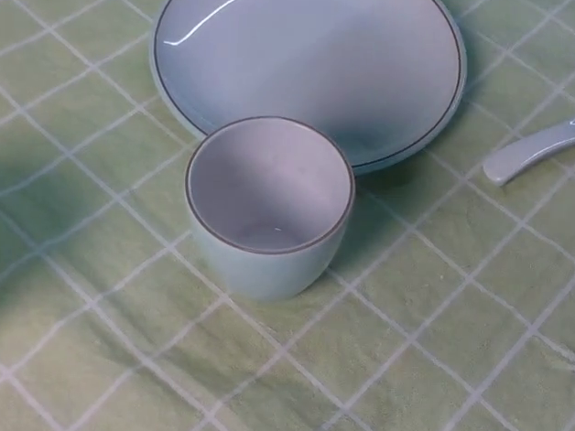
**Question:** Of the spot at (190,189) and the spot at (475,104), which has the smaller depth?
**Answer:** the spot at (190,189)

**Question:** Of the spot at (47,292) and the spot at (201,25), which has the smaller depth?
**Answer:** the spot at (47,292)

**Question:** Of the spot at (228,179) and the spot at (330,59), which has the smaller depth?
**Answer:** the spot at (228,179)

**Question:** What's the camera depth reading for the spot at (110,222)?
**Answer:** 16.7 inches

